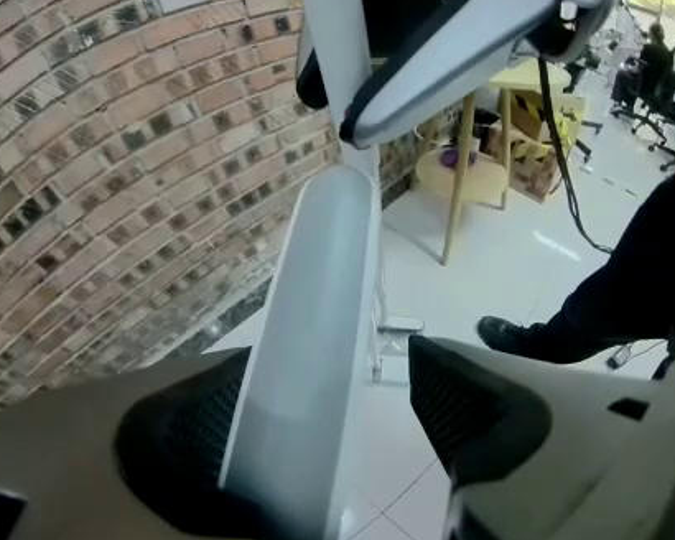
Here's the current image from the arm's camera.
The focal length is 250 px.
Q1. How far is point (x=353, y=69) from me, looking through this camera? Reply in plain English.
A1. The z-distance from the camera to point (x=353, y=69) is 7.1 cm.

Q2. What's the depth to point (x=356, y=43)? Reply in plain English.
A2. The camera's distance to point (x=356, y=43) comes out to 6.2 cm.

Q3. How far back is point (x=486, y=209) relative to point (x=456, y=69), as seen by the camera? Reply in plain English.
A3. Relative to point (x=456, y=69), point (x=486, y=209) is further back by 104.5 cm.

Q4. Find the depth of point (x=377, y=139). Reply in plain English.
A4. Looking through the camera, point (x=377, y=139) is about 8.5 cm away.

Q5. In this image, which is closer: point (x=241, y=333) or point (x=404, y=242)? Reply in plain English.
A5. Point (x=241, y=333) and point (x=404, y=242) differ in depth, and the closer of them is point (x=241, y=333).

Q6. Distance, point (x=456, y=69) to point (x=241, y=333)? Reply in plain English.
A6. Measured in 3D, the distance from point (x=456, y=69) to point (x=241, y=333) is 101.9 cm.

